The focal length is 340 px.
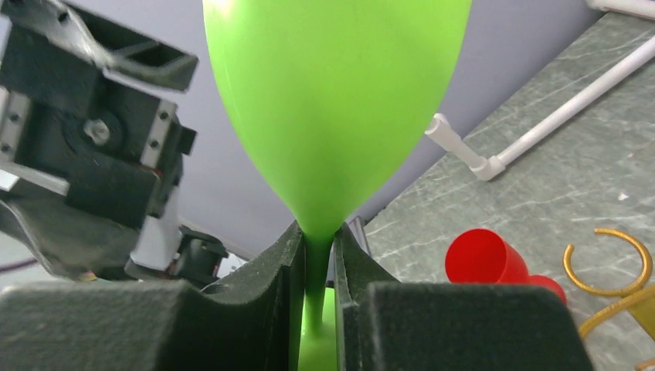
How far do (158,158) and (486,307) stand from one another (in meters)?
0.236

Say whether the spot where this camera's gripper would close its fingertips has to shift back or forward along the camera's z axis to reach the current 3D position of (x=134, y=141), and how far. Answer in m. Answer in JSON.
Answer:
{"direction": "forward", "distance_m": 0.072}

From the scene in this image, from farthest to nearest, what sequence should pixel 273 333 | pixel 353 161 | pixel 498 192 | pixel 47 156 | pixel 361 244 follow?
pixel 361 244 → pixel 498 192 → pixel 47 156 → pixel 353 161 → pixel 273 333

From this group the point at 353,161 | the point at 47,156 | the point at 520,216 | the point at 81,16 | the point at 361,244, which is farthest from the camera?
the point at 361,244

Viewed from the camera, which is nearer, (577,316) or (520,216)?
(577,316)

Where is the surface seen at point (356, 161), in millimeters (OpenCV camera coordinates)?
(7, -6, 97)

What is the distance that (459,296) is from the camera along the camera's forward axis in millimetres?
33

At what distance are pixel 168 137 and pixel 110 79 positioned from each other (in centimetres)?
4.9

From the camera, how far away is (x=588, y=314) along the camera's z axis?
429mm

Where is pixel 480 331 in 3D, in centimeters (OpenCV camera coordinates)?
(1.4, 1.4, 3.1)

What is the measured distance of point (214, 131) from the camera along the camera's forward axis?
754 millimetres

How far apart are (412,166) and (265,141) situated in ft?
2.512

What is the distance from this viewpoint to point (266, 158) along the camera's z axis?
0.099m

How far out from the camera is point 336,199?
0.106 meters

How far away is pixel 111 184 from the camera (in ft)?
0.701

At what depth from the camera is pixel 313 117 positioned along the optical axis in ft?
0.291

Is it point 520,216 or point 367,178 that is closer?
point 367,178

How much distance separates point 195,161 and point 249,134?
2.489 feet

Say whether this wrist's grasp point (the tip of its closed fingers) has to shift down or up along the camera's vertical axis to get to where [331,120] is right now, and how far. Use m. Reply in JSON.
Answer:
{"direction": "up", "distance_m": 0.036}

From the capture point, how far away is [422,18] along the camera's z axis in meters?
0.080

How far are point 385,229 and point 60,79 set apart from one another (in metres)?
0.702

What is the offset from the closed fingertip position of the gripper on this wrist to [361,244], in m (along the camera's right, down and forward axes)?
(0.078, 0.135, 0.702)

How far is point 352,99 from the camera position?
8.6 centimetres

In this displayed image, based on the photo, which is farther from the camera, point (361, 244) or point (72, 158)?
point (361, 244)

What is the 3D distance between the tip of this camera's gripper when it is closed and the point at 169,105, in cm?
14.4

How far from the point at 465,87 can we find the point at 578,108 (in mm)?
227

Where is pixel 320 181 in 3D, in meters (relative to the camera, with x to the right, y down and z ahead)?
(-0.004, -0.001, 0.101)
